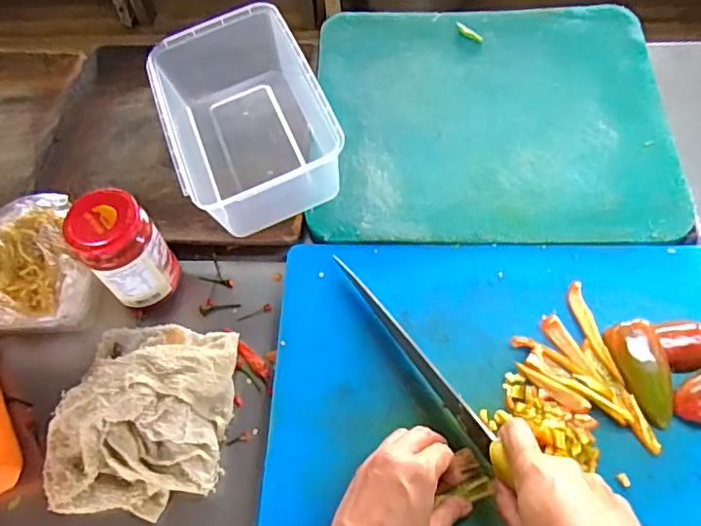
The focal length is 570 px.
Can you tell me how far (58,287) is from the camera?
0.540 meters

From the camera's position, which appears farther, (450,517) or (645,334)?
(645,334)

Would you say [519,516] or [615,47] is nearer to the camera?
[519,516]

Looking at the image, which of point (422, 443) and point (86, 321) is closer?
point (422, 443)

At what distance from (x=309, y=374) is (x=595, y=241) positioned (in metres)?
0.310

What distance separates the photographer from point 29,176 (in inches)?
25.72

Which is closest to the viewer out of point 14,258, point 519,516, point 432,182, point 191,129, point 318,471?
point 519,516

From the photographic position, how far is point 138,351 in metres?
0.515

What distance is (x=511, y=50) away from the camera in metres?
0.694

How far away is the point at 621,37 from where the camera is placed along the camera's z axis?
2.245 ft

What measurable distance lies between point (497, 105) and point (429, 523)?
1.508 feet

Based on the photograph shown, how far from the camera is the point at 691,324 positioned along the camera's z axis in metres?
0.513

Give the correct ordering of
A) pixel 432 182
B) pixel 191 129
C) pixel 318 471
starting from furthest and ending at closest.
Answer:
pixel 191 129, pixel 432 182, pixel 318 471

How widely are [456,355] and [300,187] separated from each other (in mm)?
236

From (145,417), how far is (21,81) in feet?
1.714

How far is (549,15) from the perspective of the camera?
0.717 meters

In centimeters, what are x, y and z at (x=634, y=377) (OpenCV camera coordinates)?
(24.1, 9.7, 48.8)

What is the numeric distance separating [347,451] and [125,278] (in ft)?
0.825

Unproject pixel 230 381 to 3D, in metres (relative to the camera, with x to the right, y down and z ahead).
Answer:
(-0.109, 0.107, 0.520)

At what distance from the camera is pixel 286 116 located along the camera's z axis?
67.0 centimetres

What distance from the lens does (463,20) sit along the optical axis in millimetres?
722

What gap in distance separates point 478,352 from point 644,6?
6.448 feet

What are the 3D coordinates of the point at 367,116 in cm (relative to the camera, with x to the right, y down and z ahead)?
(2.0, -16.9, 66.3)
